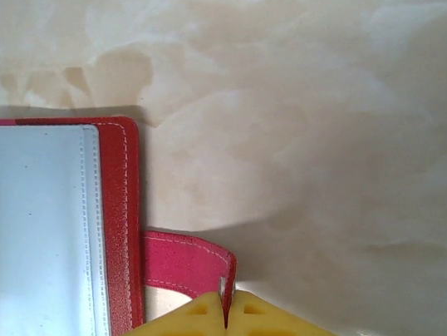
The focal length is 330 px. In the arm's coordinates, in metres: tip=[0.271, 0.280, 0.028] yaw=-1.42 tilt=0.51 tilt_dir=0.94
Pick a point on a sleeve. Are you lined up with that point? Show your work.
Sleeve: at (34, 234)
Where the gripper would land: (247, 285)
Gap right in the image: about -0.084 m
Gap up in the image: about 0.013 m
Image right, in the arm's axes = (cos(yaw), sin(yaw)) = (cos(-1.42), sin(-1.42)) = (0.150, -0.989)
Image up, in the arm's axes = (-sin(yaw), cos(yaw)) = (0.989, 0.150)
Move = gap right * image right + gap up * image up = -0.084 * (0.150, -0.989) + 0.013 * (0.989, 0.150) = (0.000, 0.085) m
Target = tip + move = (0.271, 0.280) + (0.000, 0.085) = (0.271, 0.365) m
Distance to move = sqrt(0.000^2 + 0.085^2) = 0.085 m
Lined up (within 0.02 m)? 0.085 >= 0.02, so no
